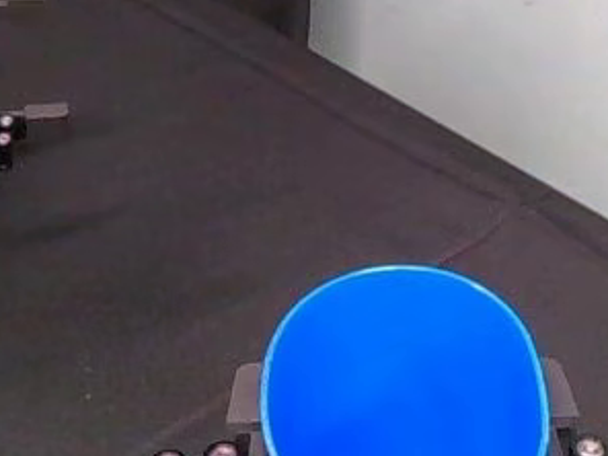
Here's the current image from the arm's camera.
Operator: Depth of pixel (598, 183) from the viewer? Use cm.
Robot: It's about 79.3 centimetres away.
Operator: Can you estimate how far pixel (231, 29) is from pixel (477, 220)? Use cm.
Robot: Just about 30.2 centimetres.
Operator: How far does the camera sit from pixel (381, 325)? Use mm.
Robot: Roughly 183 millimetres.
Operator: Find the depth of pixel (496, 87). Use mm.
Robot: It's roughly 853 millimetres from the lens.
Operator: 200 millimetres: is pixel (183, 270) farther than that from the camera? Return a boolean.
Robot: true
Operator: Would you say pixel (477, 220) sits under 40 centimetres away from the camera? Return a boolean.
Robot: false
